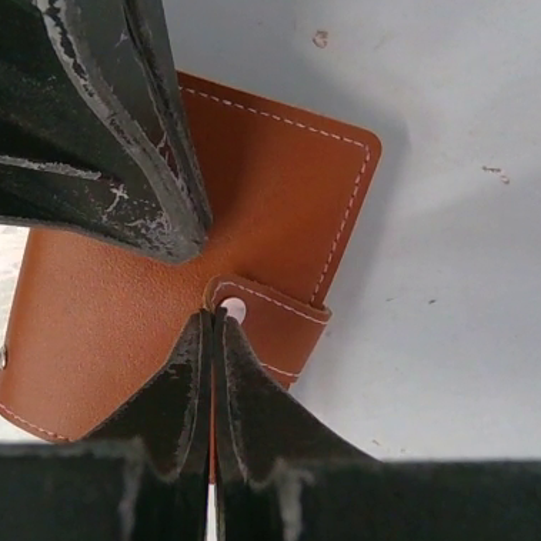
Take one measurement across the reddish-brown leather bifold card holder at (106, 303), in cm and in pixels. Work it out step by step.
Real span ≈ 8.0 cm
Edge pixels: (32, 229), (326, 322)
Apparent span = √((326 − 32)² + (322 − 229)²) = 308 px
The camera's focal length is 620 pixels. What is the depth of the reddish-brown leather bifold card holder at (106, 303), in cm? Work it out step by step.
Depth = focal length × real span / apparent span = 620 × 8.0 / 308 = 16.1 cm
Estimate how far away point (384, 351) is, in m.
0.18
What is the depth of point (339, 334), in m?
0.18
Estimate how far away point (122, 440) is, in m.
0.07
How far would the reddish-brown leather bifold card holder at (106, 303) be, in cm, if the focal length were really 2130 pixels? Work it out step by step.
Depth = focal length × real span / apparent span = 2130 × 8.0 / 308 = 55.3 cm
